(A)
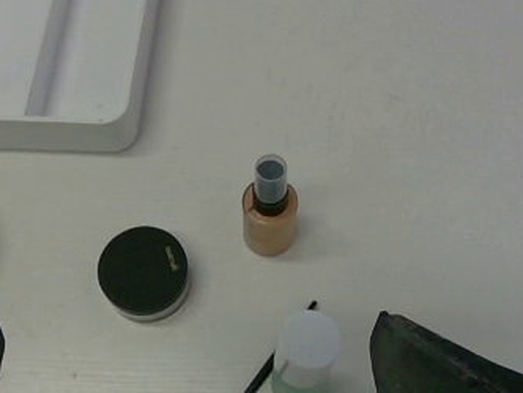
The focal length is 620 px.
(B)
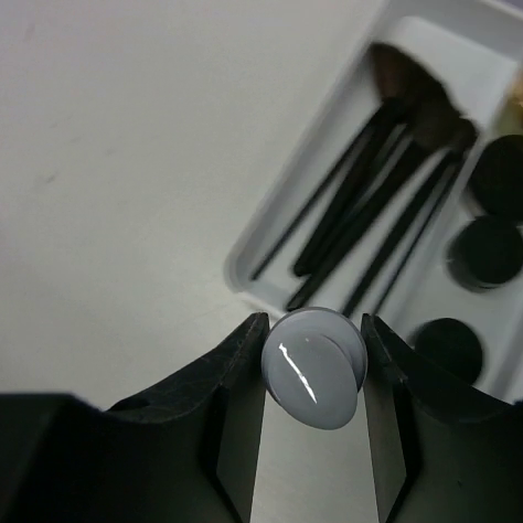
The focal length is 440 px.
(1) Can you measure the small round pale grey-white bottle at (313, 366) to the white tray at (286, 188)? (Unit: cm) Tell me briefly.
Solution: 19.7 centimetres
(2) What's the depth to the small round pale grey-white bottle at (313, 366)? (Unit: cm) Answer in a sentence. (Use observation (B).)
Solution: It's roughly 10.9 centimetres from the lens.
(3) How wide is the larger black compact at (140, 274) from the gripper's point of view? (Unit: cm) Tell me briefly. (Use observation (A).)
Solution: Probably around 6.3 centimetres.
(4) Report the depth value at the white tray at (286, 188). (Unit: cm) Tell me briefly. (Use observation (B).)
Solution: Somewhere near 29.0 centimetres.
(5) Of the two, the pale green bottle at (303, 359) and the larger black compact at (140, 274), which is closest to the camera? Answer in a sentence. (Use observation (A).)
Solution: The pale green bottle is closer to the camera.
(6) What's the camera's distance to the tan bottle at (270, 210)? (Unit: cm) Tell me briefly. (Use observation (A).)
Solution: Somewhere near 39.0 centimetres.
